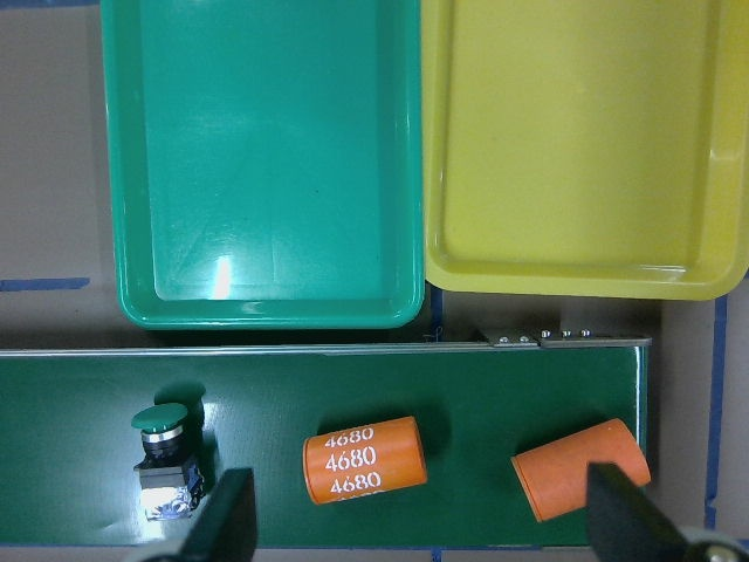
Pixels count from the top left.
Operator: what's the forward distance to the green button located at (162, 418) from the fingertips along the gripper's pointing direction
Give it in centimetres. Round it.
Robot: About 23 cm
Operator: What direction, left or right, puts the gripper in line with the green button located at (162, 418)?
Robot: Left
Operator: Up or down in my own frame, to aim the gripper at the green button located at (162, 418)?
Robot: Down
